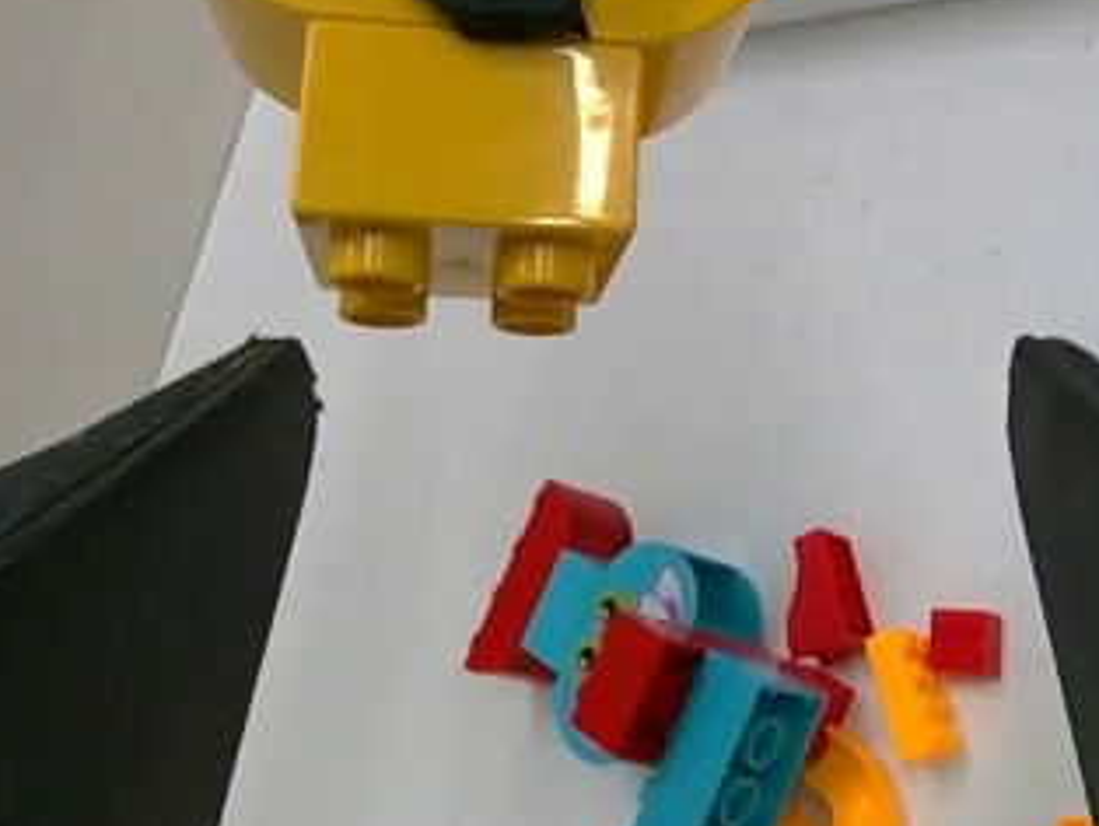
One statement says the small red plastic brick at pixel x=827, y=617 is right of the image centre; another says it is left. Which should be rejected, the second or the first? The second.
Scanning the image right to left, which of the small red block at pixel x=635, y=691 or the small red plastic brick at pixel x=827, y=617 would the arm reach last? The small red block.
